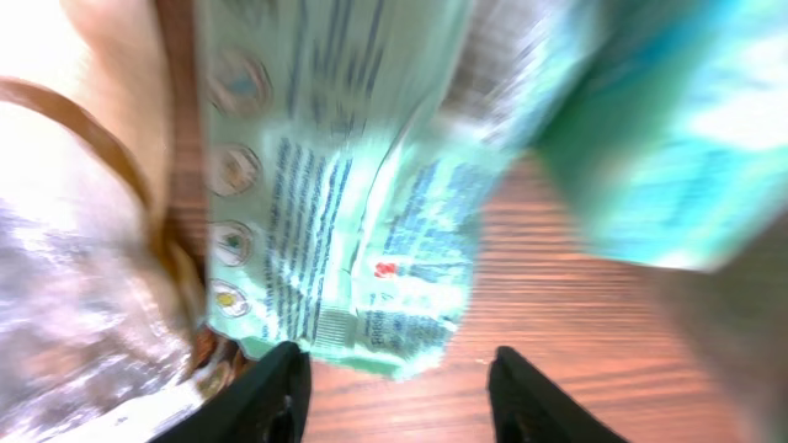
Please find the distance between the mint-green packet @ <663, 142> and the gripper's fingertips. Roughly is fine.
0.07 m away.
